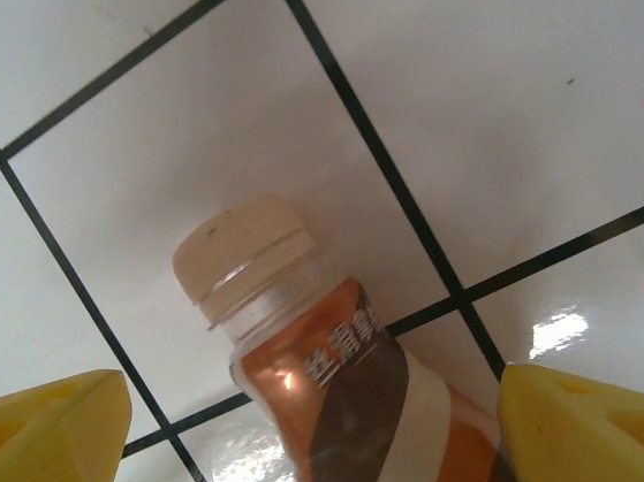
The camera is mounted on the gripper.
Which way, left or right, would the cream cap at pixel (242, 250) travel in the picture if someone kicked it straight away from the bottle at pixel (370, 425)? Left.
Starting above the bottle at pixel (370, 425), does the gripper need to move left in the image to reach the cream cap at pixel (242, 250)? Yes.
